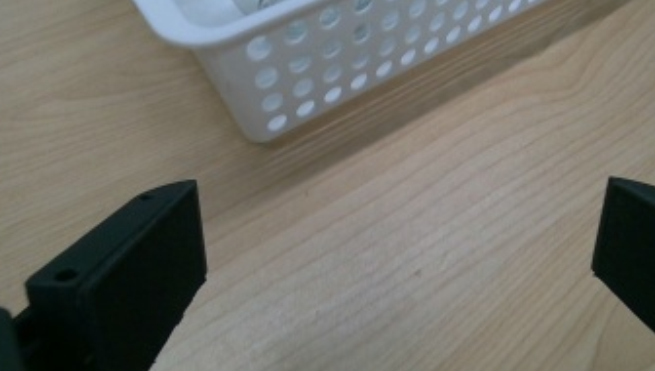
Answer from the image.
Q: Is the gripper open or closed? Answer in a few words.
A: The gripper is open.
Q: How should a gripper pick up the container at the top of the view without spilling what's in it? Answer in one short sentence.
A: Grip it firmly by its rim and keep it level while lifting.
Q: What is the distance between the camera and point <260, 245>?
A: Roughly 0.175 metres
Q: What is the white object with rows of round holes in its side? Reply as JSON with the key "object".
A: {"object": "basket"}
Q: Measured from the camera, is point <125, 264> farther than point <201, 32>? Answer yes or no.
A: No
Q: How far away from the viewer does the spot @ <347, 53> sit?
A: Roughly 0.169 metres
